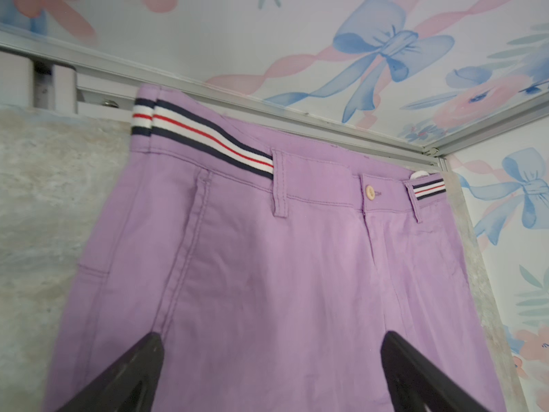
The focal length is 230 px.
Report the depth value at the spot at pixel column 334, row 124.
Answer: 0.349 m
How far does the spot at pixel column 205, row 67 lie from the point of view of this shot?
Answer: 0.213 m
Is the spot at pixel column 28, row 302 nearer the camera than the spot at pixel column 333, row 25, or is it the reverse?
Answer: The spot at pixel column 28, row 302
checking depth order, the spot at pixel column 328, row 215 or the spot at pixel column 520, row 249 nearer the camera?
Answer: The spot at pixel column 328, row 215
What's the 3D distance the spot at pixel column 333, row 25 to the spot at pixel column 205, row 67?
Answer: 0.116 m
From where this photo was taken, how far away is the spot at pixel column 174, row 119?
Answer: 0.132 m
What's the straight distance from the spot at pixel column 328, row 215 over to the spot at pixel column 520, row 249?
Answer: 0.493 m
